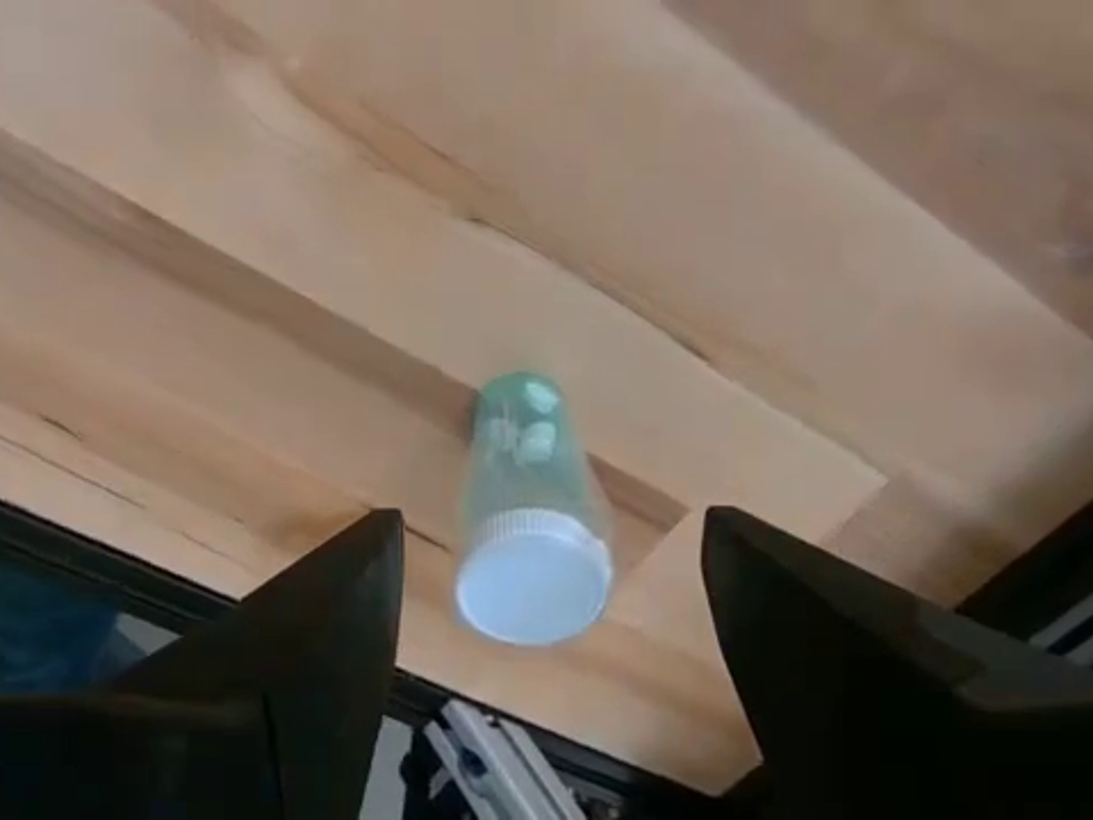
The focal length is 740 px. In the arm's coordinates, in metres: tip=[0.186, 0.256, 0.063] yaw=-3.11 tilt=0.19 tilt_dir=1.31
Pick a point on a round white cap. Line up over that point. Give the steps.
Round white cap: pixel (536, 566)
Going straight down, the gripper lands at: (565, 501)
Offset right in the image ≈ -0.004 m
Offset up in the image ≈ -0.010 m
Image right, in the arm's axes = (cos(yaw), sin(yaw)) = (cos(-3.11), sin(-3.11)) = (-1.000, -0.032)
Image up, in the arm's axes = (-sin(yaw), cos(yaw)) = (0.032, -1.000)
Move = offset right * image right + offset up * image up = -0.004 * (-1.000, -0.032) + (-0.010) * (0.032, -1.000) = (0.004, 0.010) m
Target = tip + move = (0.186, 0.256) + (0.004, 0.010) = (0.190, 0.266) m
Length of the move = sqrt(0.004^2 + 0.010^2) = 0.011 m
Lined up before moving (within 0.02 m)? 0.011 < 0.02, so yes
